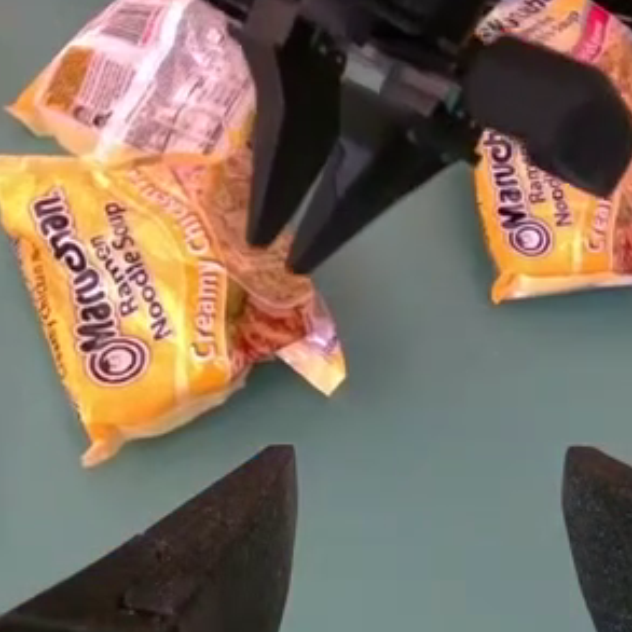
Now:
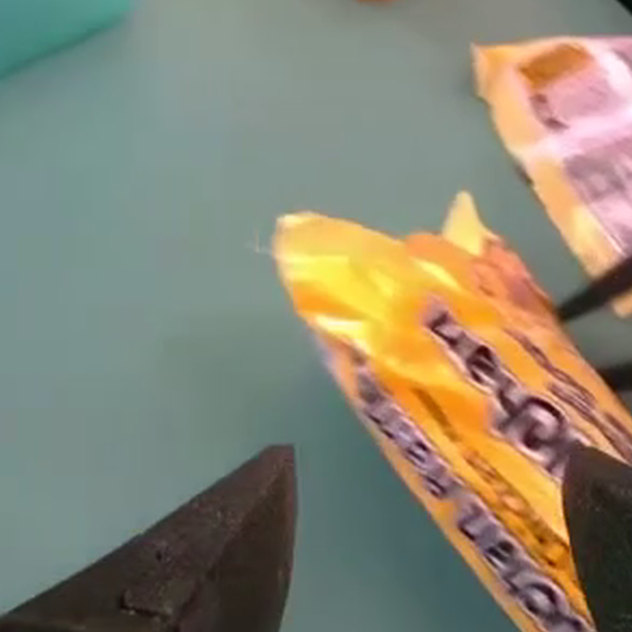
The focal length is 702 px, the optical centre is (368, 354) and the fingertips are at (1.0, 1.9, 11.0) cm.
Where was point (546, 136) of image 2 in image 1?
[102, 133]
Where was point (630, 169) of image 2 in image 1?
[169, 115]
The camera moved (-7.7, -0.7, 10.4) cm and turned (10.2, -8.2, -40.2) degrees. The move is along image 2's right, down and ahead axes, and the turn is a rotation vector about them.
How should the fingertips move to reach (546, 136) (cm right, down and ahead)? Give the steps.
Same point in image 1: (102, 133)
Lens distortion: small
Without the rotation = (102, 133) rotated by (-10.2, 8.2, 40.2) degrees = (361, 183)
Parallax in x = 361 - 546 = -185 px
Pixels from centre = 361 - 368 = -7 px
Depth = (focal length · move right - pixels from centre · move ahead) / parallax = (702 · (-7.7) - (-7) · 10.4) / (-185) = (-5405.4 - (-72.8)) / (-185) = -5332.6 / (-185) = 28.8 cm
Right of the camera = (x - centre x) · depth / focal length = (546 - 368) · 28.8 / 702 = 7.3 cm
Down from the camera = (y - centre y) · depth / focal length = (136 - 354) · 28.8 / 702 = -8.9 cm
Offset = (right, down, depth) - fingertips = (7.3, -8.9, 28.8) - (1.0, 1.9, 11.0) = (6.3, -10.8, 17.8) cm
Would closing now pinch that exact spot? no
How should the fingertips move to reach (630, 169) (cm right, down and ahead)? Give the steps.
Same point in image 1: (169, 115)
Lens distortion: small
Without the rotation = (169, 115) rotated by (-10.2, 8.2, 40.2) degrees = (420, 208)
Parallax in x = 420 - 630 = -210 px
Pixels from centre = 420 - 368 = 52 px
Depth = (focal length · move right - pixels from centre · move ahead) / parallax = (702 · (-7.7) - 52 · 10.4) / (-210) = (-5405.4 - 540.8) / (-210) = -5946.2 / (-210) = 28.3 cm
Right of the camera = (x - centre x) · depth / focal length = (630 - 368) · 28.3 / 702 = 10.6 cm
Down from the camera = (y - centre y) · depth / focal length = (169 - 354) · 28.3 / 702 = -7.5 cm
Offset = (right, down, depth) - fingertips = (10.6, -7.5, 28.3) - (1.0, 1.9, 11.0) = (9.6, -9.4, 17.3) cm
Would closing now pinch that exact spot? no
